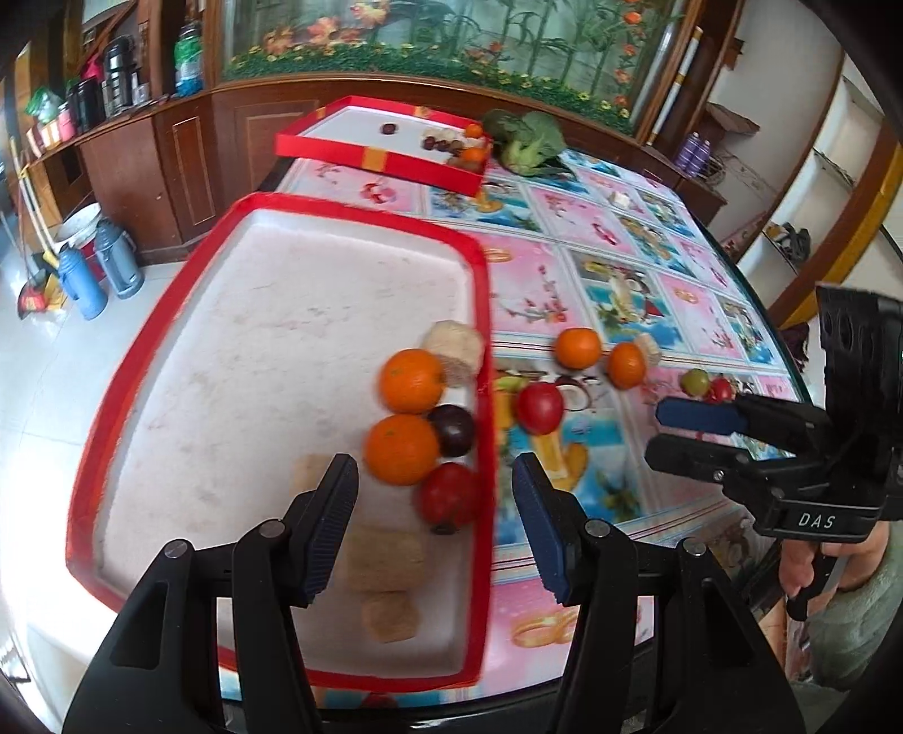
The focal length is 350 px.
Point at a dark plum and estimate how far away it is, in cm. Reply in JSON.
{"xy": [452, 431], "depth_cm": 17.6}
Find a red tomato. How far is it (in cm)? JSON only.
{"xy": [449, 496], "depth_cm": 15.1}
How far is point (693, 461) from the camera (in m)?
0.12
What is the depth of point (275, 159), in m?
1.09
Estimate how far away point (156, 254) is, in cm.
112.0
